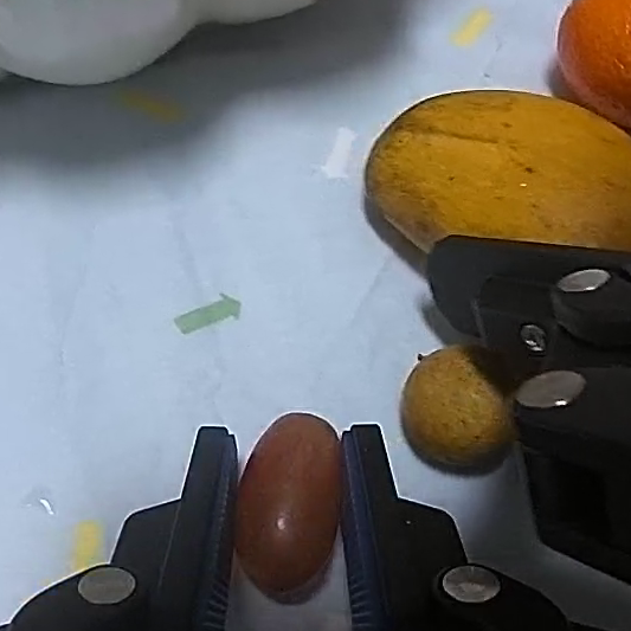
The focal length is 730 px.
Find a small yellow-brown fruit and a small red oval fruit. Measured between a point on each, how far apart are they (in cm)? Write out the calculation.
Small yellow-brown fruit: pixel (455, 406), depth ≈ 12.4 cm
Small red oval fruit: pixel (288, 519), depth ≈ 10.9 cm
Difference in the image plane ≈ 3.3 cm
Depth difference = 12.4 - 10.9 = 1.5 cm
Straight-line distance = √(difference in the image plane² + depth difference²) = √(3.3² + 1.5²) = 3.6 cm
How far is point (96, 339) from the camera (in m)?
0.150
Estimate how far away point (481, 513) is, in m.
0.127
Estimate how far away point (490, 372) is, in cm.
12.6
